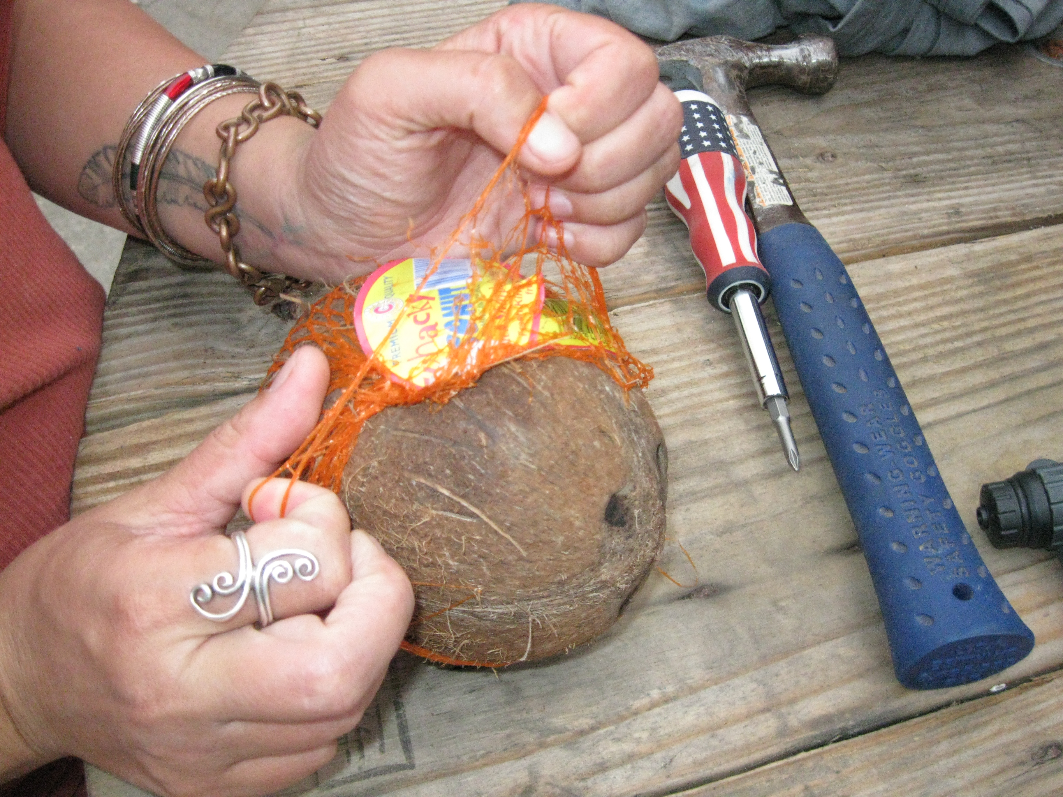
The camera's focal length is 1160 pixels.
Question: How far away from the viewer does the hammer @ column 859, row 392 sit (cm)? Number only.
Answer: 46.3

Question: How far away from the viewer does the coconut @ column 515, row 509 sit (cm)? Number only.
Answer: 38.7

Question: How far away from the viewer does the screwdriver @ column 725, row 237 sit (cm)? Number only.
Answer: 49.8

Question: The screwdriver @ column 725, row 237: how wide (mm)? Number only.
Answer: 29

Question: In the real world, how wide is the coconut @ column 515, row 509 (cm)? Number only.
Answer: 10.0

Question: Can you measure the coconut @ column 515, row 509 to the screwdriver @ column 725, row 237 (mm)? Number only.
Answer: 177

